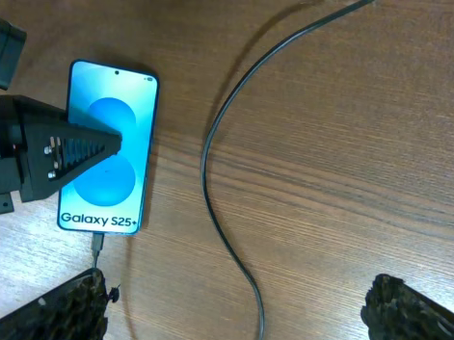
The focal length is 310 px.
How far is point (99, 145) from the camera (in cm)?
27.3
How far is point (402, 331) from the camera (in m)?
0.080
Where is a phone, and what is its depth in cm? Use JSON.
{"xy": [112, 91], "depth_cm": 27.8}
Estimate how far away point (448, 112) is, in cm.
23.9
